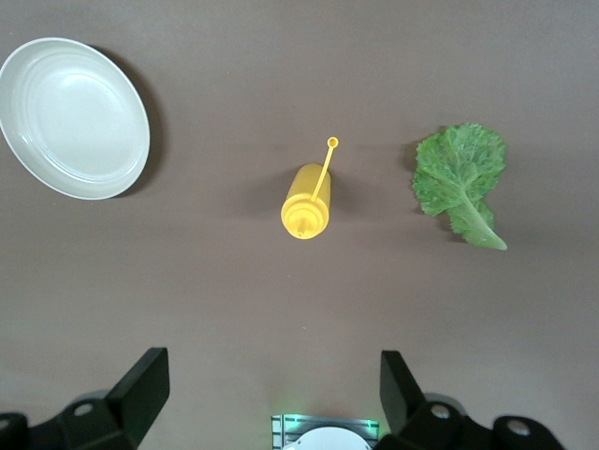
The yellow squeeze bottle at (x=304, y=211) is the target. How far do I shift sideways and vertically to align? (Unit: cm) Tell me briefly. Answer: Shift 1.5 cm to the right and 5.3 cm up.
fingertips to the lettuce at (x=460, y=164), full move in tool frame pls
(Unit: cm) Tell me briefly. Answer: Move the gripper 20.9 cm to the right, 10.3 cm up and 29.2 cm forward.
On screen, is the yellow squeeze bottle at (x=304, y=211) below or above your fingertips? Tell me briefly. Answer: In the frame, the yellow squeeze bottle at (x=304, y=211) is above the fingertips.
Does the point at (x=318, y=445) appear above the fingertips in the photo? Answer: No.
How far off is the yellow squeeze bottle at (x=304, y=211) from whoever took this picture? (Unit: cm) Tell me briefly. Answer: I'd estimate 34.3 cm.
